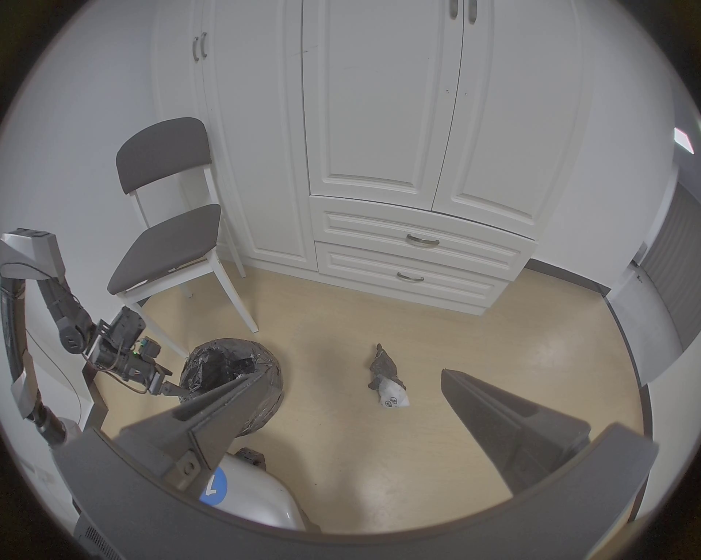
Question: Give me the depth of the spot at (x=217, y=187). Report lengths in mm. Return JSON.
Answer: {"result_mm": 664}

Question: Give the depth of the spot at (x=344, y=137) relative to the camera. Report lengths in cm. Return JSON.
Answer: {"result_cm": 45.4}

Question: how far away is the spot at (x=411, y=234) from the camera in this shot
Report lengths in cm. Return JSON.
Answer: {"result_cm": 60.1}

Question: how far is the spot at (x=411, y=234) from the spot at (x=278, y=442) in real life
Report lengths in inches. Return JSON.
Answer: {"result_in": 31.1}

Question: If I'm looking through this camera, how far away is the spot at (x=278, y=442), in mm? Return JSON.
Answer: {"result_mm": 450}

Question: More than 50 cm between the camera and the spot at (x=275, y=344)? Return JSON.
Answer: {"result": true}

